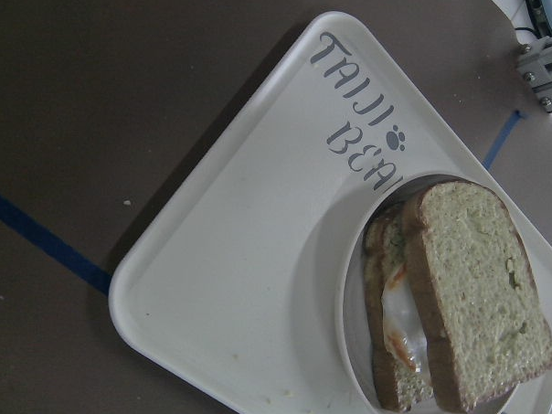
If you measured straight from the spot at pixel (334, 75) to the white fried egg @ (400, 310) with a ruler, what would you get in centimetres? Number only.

17.3

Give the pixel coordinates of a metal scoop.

Not in view.

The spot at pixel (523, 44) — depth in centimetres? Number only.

41.8

